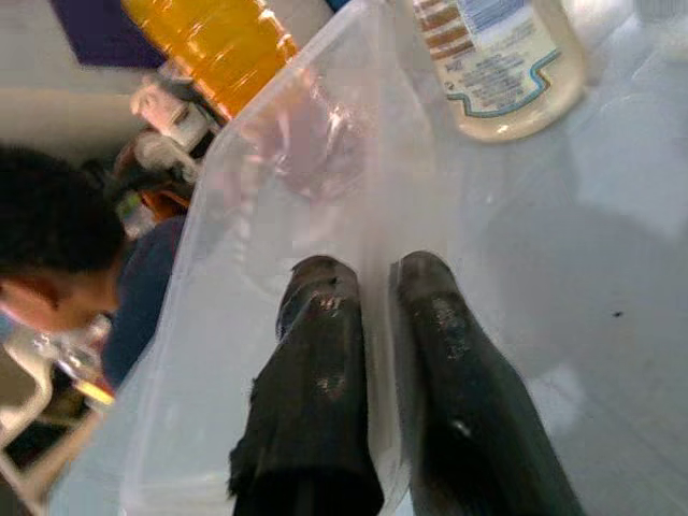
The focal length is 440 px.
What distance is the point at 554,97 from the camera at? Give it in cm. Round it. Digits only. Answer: 17
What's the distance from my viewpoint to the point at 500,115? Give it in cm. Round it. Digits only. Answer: 18
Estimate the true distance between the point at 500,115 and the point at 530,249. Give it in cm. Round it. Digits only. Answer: 6
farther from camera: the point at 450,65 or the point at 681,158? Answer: point at 450,65
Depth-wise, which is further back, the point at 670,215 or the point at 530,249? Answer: point at 530,249
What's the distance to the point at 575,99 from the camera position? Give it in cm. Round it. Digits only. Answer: 18
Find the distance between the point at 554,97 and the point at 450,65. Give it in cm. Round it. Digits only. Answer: 4
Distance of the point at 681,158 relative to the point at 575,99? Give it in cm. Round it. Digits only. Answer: 5
